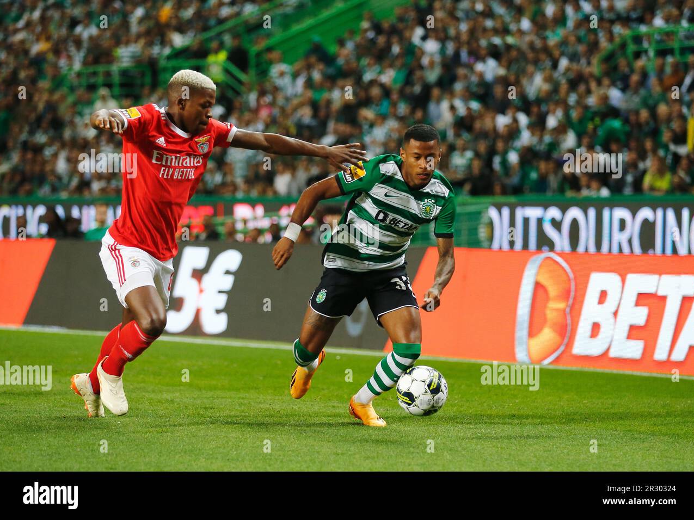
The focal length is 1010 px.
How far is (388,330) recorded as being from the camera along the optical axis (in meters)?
8.01

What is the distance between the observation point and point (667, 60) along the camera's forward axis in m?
18.2

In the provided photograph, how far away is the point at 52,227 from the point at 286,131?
18.2ft

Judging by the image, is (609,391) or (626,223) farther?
(626,223)

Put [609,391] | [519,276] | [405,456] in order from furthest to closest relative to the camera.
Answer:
1. [519,276]
2. [609,391]
3. [405,456]

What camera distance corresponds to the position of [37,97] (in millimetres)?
28474

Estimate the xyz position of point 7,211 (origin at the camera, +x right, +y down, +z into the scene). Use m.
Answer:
(-7.62, -1.08, 22.72)

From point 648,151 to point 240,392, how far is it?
30.9 ft

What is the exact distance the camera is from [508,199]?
16.8m

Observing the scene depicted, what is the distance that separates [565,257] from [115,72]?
18.1 m

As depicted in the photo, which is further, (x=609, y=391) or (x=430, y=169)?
(x=609, y=391)

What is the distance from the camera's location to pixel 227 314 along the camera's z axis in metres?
15.2

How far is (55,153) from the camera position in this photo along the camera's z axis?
86.9 feet

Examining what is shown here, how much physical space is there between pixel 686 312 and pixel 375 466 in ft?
20.0

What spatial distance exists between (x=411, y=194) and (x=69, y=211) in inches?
608

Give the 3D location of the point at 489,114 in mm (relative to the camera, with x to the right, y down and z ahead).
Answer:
(2676, -2742, 19056)

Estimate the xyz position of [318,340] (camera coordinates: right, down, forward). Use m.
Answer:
(-0.24, 0.67, 8.44)

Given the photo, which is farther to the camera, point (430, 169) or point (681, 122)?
point (681, 122)

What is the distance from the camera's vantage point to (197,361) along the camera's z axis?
497 inches

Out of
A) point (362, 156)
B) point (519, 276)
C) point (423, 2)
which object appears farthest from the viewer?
point (423, 2)

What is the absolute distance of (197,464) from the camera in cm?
634

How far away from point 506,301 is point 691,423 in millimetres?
4403

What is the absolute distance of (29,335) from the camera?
15.1 m
